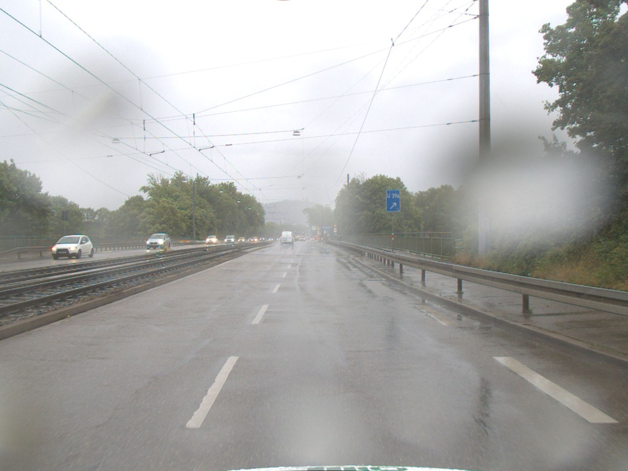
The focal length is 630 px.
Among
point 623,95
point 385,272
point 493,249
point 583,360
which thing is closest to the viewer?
point 583,360

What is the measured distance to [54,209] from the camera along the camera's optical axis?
5743cm

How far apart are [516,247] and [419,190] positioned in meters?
6.08

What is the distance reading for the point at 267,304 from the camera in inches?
544

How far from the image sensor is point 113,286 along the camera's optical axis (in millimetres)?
17074

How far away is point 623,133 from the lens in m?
16.4

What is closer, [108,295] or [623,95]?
[108,295]

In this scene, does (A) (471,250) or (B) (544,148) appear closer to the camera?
(B) (544,148)

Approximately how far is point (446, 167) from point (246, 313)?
1706 cm

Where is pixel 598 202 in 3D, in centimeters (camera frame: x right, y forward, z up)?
(1035, 2287, 115)

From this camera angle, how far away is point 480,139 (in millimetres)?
26684

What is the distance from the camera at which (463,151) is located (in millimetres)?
26956

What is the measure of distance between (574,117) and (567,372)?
19471 millimetres

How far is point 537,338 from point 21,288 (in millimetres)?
11942

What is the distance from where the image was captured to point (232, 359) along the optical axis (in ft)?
25.1

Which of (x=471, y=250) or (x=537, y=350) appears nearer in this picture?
(x=537, y=350)

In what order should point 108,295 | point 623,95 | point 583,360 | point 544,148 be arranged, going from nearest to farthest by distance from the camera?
1. point 583,360
2. point 108,295
3. point 623,95
4. point 544,148

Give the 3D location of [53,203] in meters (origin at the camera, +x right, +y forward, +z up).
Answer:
(-23.34, 57.10, 2.69)

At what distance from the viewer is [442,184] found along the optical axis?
2723 cm

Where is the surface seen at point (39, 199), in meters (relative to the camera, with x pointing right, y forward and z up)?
(-23.74, 55.10, 3.00)

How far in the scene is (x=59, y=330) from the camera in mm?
9783

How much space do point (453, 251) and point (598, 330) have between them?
21244 millimetres

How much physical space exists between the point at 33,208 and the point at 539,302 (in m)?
51.0
